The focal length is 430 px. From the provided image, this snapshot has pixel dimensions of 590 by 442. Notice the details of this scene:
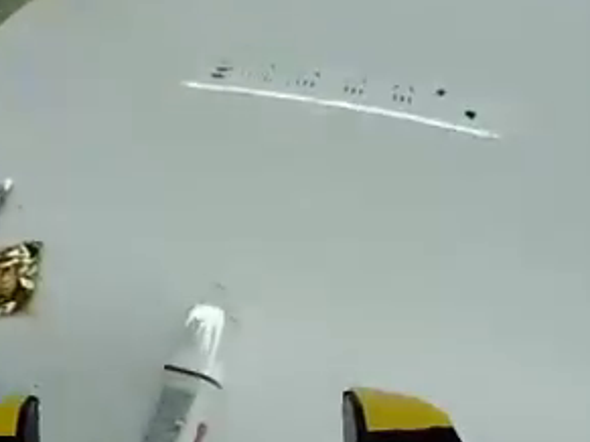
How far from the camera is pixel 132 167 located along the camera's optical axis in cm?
32.2

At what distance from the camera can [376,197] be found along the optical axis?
11.41 inches

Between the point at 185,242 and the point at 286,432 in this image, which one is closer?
the point at 286,432

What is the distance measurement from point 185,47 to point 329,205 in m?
0.254

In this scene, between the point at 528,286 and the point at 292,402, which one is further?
the point at 528,286

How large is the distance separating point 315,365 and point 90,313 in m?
0.148

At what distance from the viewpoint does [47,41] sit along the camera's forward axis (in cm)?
47.8

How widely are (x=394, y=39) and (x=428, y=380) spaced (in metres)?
0.317

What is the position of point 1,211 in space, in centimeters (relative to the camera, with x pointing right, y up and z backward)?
(-25.2, 0.7, -30.8)

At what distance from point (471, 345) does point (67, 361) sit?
0.805 feet

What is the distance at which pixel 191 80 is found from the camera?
0.381 metres

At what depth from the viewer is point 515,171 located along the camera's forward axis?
0.295 meters

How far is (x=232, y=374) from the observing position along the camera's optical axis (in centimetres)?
22.9

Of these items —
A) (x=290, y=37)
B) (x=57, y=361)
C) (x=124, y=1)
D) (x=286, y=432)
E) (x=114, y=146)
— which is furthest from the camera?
(x=124, y=1)

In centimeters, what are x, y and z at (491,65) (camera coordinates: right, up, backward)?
(19.7, 14.3, -36.5)

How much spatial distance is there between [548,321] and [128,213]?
29.8 centimetres

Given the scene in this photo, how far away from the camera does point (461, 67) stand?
364 millimetres

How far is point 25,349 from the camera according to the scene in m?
0.237

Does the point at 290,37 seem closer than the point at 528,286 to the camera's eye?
No

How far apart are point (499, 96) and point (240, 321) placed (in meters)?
0.289

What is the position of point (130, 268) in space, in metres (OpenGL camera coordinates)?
(-0.109, -0.033, -0.270)

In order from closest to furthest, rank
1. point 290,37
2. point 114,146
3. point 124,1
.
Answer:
point 114,146 < point 290,37 < point 124,1

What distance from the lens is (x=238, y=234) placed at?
28.0 centimetres
